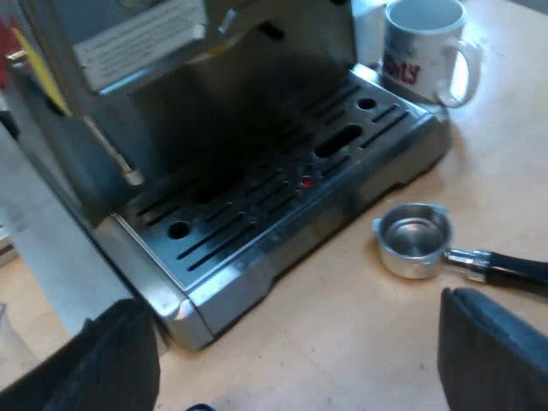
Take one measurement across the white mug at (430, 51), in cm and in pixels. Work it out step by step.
Actual size ≈ 9.9 cm
Opposite edges: (384, 49), (482, 55)
Size in the image = √((482 − 384)² + (55 − 49)²) = 98 px
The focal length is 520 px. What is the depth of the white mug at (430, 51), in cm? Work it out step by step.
Distance from the camera = focal length × actual size / size in the image = 520 × 9.9 / 98 = 52.5 cm
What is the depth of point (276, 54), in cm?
47.5
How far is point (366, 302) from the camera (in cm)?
43.1
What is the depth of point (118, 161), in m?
0.41
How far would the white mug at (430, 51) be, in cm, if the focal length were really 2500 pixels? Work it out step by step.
Distance from the camera = focal length × actual size / size in the image = 2500 × 9.9 / 98 = 252.6 cm
